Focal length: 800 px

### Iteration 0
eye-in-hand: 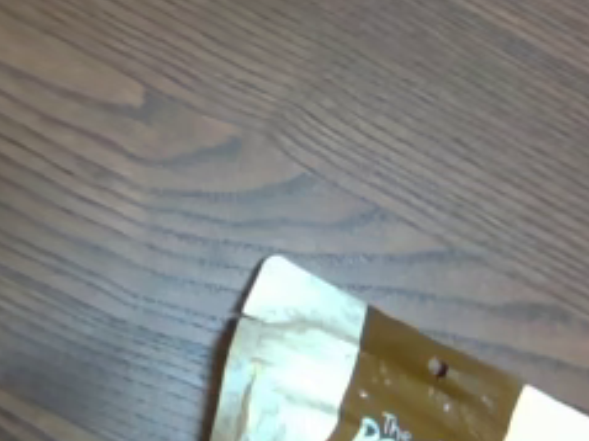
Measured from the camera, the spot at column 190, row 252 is 0.30 m away.
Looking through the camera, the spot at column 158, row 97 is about 0.30 m away.
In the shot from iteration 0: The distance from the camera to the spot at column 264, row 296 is 0.30 m.
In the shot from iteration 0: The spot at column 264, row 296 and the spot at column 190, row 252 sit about 0.03 m from each other.

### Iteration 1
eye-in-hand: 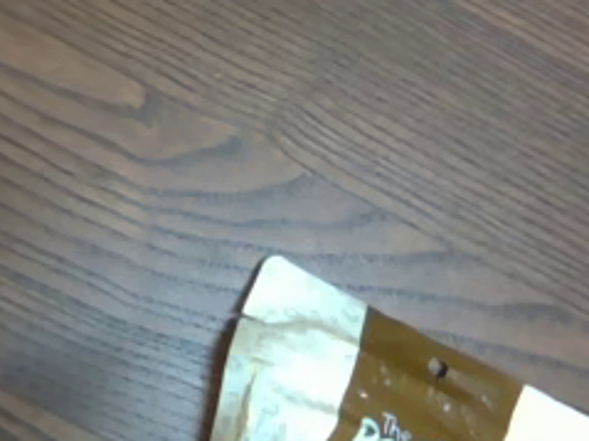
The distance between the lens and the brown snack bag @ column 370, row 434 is 0.29 m.

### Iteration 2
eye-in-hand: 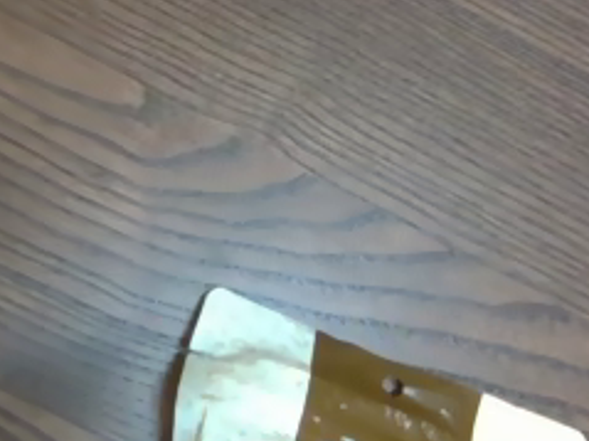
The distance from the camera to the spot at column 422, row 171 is 0.33 m.

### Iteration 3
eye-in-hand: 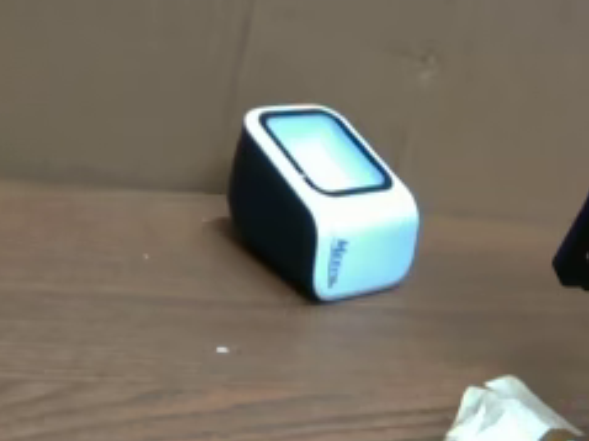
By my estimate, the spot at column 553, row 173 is 0.73 m from the camera.

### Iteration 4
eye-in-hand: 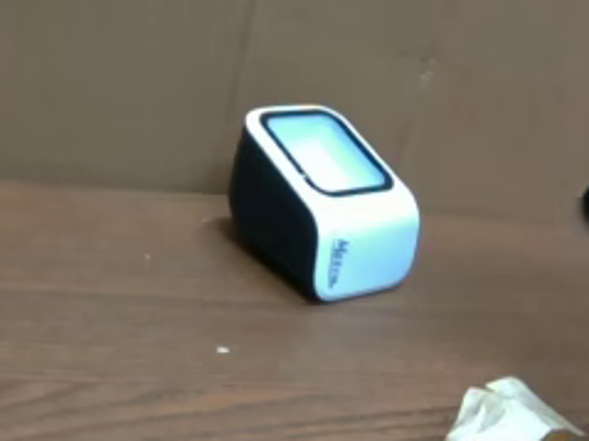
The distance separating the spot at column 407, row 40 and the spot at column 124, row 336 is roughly 0.33 m.

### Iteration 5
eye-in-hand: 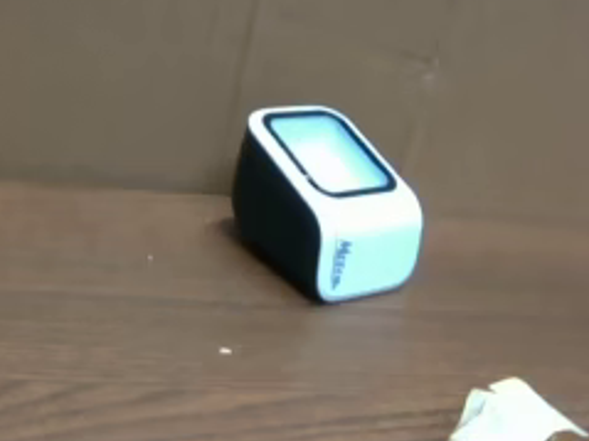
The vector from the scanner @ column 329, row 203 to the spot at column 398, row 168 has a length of 0.19 m.
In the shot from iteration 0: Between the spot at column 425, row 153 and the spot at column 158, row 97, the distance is 0.11 m.
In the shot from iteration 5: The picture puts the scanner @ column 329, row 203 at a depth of 0.51 m.
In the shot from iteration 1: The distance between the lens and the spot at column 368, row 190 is 0.32 m.
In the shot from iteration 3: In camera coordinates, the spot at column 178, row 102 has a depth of 0.62 m.
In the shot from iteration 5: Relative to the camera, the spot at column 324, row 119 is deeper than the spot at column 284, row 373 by 0.13 m.
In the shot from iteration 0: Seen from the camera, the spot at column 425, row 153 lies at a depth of 0.33 m.
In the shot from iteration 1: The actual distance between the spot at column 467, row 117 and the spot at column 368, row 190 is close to 0.05 m.
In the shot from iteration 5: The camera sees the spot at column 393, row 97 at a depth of 0.66 m.
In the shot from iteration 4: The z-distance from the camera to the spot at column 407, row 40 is 0.64 m.
